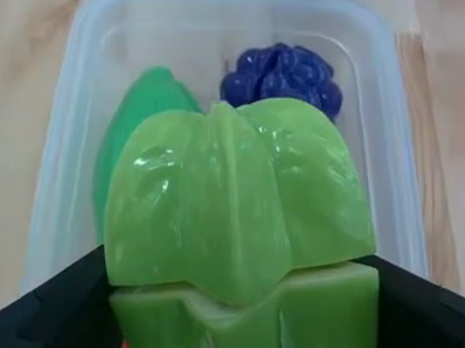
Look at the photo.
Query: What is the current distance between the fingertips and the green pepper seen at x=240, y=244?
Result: Roughly 3.6 cm.
